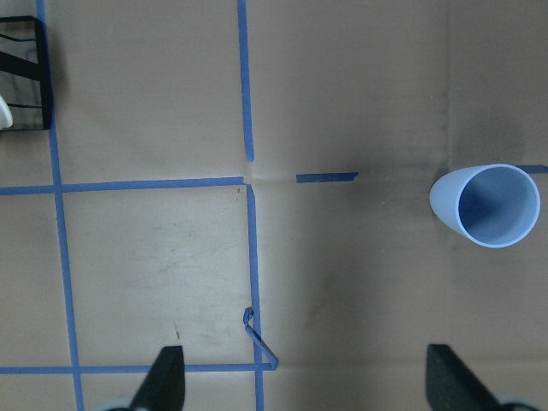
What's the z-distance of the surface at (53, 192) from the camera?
48.8 cm
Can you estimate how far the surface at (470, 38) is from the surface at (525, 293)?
30.9 cm
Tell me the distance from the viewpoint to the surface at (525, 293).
48.1 cm
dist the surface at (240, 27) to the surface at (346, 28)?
12.2 cm
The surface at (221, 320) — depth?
49.9 cm
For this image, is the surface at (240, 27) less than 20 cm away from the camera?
no
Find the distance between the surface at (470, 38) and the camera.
44.9 cm
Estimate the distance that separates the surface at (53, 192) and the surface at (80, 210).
3.9 cm
